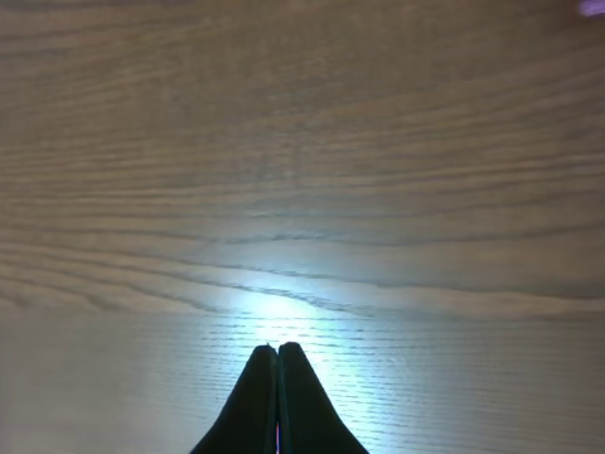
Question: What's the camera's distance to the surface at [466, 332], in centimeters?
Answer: 24.4

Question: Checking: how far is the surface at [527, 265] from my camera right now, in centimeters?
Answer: 22.7

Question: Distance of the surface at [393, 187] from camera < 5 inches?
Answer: no

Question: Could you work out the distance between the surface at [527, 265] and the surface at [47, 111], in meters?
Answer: 0.322

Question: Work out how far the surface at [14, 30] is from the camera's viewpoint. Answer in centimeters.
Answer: 26.6

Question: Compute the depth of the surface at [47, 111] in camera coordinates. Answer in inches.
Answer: 10.8

